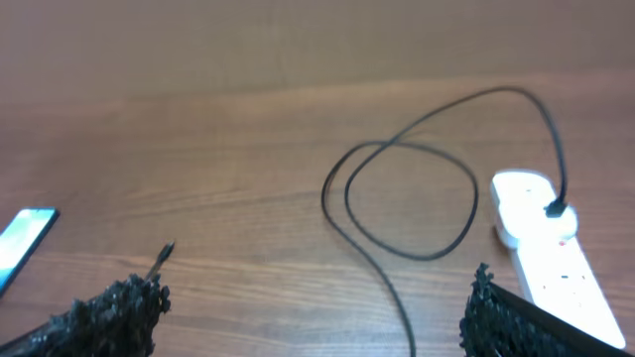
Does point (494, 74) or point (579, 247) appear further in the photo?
point (494, 74)

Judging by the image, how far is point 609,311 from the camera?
0.971 feet

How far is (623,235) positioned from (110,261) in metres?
0.650

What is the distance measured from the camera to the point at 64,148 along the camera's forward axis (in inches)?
25.48

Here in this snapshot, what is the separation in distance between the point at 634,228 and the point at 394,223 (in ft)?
0.878

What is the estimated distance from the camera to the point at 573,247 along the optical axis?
343 mm

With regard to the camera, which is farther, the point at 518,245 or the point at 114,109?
the point at 114,109

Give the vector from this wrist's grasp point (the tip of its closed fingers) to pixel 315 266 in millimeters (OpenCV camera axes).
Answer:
(1, 76, 305)

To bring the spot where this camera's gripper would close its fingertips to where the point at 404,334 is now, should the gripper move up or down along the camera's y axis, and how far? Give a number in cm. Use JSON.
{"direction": "down", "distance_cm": 13.1}

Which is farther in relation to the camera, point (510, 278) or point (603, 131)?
point (603, 131)

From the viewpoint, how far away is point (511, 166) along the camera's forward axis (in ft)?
1.463

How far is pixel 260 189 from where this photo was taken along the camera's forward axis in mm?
492

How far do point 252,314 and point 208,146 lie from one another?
1.044 feet

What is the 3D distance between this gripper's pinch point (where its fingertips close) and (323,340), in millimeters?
288

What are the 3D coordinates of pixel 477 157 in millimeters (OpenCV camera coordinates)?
(237, -29, 465)

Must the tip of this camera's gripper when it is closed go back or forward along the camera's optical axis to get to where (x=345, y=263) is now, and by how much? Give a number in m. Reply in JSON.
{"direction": "forward", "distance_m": 0.301}

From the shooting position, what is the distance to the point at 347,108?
0.581 m

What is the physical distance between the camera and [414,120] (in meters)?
0.534

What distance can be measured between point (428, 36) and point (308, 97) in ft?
0.774

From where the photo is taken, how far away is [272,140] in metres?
0.559

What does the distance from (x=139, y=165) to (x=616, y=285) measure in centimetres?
68.8

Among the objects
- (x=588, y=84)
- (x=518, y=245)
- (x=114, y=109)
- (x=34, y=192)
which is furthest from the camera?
(x=114, y=109)

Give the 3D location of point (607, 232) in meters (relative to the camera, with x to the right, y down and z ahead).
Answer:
(0.338, 0.064, 0.368)

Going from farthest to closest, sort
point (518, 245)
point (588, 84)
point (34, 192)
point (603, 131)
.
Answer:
point (34, 192) > point (588, 84) > point (603, 131) > point (518, 245)

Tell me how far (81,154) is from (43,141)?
13.6 cm

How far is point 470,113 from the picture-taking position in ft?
1.715

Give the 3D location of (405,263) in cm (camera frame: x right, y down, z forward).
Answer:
(10.8, 10.3, 38.4)
